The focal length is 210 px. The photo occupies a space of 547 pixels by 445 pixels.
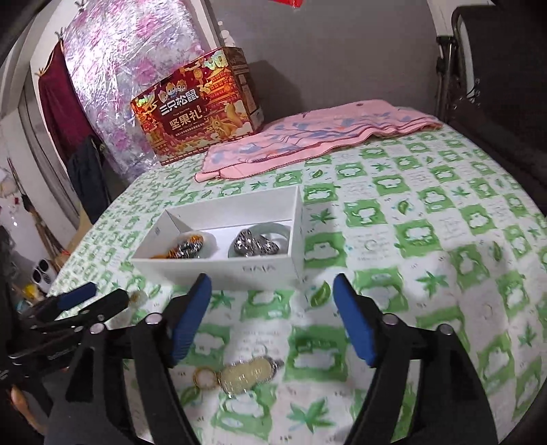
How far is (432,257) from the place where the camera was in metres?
0.14

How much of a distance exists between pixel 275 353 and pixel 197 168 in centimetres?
45.0

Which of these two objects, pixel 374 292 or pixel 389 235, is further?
pixel 389 235

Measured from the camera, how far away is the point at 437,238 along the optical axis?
155mm

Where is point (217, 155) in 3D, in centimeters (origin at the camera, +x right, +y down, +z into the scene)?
(-12.9, -16.3, 46.3)

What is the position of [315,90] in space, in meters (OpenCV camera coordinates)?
(0.147, -0.455, 0.602)

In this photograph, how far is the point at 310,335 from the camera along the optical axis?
0.14 metres

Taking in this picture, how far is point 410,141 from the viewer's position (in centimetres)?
30.7

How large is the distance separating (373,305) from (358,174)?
0.23 meters

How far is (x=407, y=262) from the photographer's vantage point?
0.499 feet

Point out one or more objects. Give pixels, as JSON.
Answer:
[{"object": "gold ring", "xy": [205, 378]}]

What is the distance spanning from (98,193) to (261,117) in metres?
0.89

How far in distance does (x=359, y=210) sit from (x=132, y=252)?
335 mm

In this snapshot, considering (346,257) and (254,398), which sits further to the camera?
(346,257)

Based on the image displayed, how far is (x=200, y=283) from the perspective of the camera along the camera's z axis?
0.10m

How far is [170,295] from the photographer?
20.2 cm

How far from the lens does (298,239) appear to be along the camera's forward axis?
175mm

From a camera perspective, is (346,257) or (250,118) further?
(250,118)
